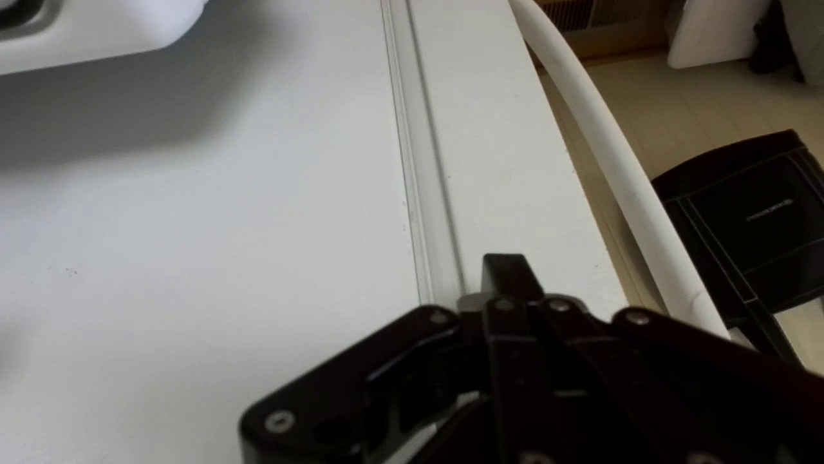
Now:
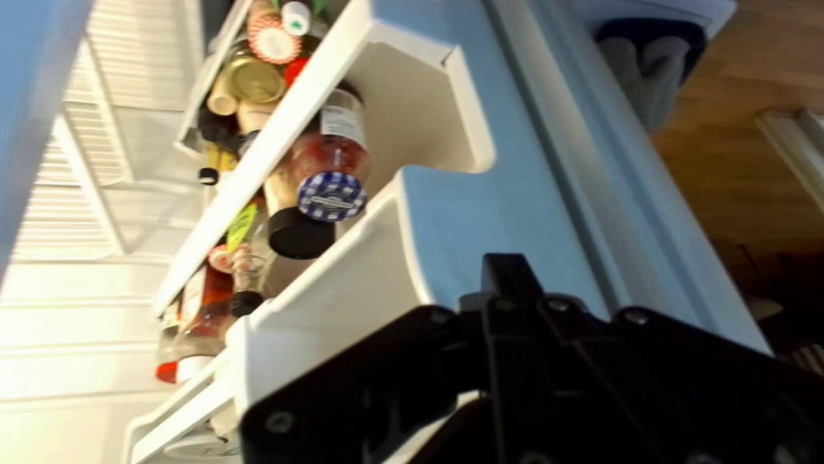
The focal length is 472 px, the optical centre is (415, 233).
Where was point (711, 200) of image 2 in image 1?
out of view
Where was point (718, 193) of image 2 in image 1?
out of view
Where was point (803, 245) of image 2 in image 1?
out of view
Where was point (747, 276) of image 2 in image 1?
out of view
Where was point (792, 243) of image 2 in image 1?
out of view
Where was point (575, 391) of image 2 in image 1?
on the gripper
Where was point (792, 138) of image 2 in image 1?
out of view
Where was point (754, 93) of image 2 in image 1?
out of view
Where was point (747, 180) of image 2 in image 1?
out of view
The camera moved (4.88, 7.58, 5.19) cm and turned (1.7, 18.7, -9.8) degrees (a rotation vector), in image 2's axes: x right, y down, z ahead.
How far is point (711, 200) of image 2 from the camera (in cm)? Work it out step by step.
Same point in image 1: out of view, so can't triangulate
Depth ≈ 220.8 cm
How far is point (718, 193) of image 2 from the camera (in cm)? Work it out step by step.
Same point in image 1: out of view, so can't triangulate
Depth ≈ 216.1 cm
